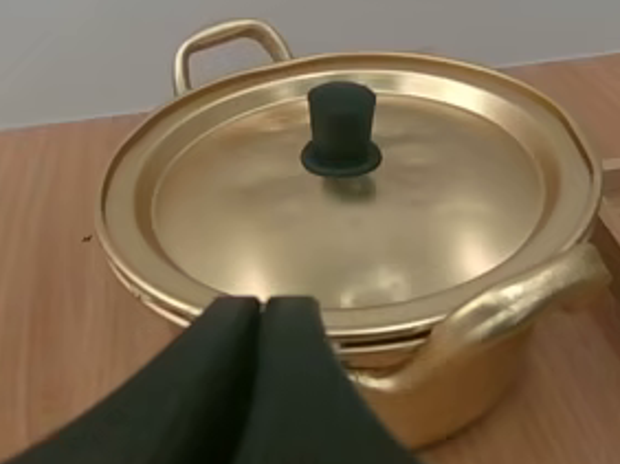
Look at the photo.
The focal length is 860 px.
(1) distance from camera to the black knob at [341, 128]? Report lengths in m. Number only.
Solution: 0.279
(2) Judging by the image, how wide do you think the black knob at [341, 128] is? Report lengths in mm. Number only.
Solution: 20
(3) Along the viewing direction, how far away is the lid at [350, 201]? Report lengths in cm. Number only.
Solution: 27.4
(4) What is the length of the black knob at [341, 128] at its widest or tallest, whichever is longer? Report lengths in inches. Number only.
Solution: 1.3
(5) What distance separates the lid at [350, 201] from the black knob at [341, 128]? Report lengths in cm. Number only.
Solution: 2.4
